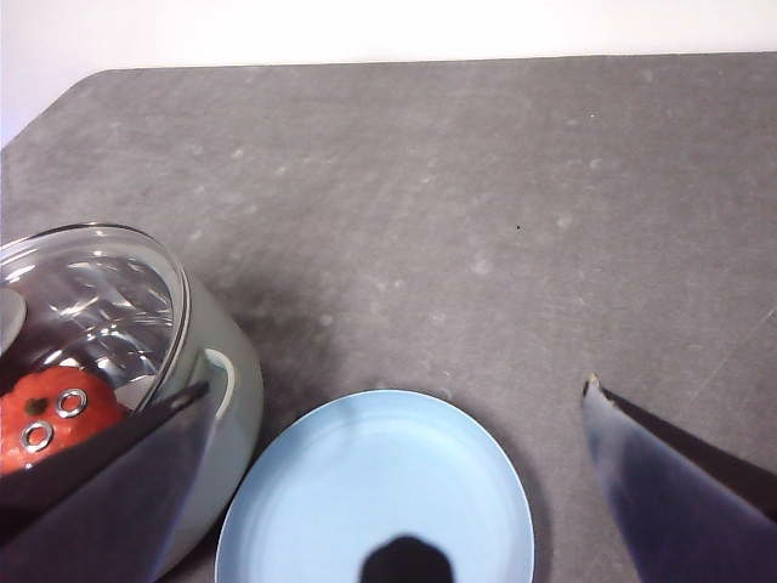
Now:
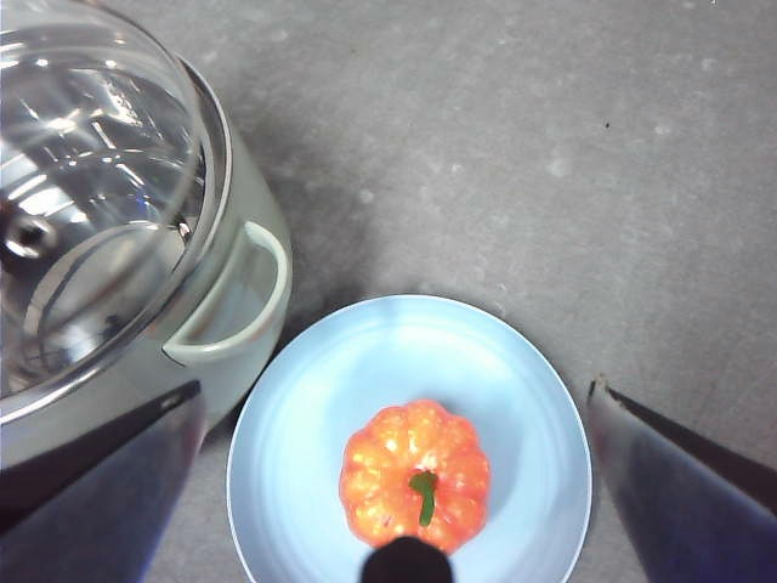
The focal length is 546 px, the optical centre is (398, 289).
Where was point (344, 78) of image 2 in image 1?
[302, 231]
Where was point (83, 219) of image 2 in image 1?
hidden
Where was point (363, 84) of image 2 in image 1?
[318, 233]
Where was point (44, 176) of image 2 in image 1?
[60, 352]
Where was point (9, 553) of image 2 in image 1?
on the gripper
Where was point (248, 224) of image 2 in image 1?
[206, 350]
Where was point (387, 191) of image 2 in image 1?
[343, 312]
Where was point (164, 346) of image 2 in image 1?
hidden
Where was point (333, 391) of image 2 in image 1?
[307, 491]
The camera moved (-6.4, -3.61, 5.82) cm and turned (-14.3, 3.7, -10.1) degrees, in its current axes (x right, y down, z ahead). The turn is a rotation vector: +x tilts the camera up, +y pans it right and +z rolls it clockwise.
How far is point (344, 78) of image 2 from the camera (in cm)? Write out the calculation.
Same point in image 1: (302, 231)
Lens distortion: small
With the camera's turn undone = (302, 231) rotated by (14.3, -3.7, 10.1) degrees = (283, 64)
Disparity in x = 283 - 344 = -61 px
Pixels from centre = 283 - 398 = -115 px
Depth = (focal length × move right - pixels from centre × move ahead) / disparity = (546 × (-6.4) - (-115) × 5.82) / (-61) = (-3494.4 - (-669.3)) / (-61) = -2825.1 / (-61) = 46.3 cm
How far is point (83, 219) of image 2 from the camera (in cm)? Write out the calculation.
Same point in image 1: hidden, so can't triangulate
Depth ≈ 37.5 cm
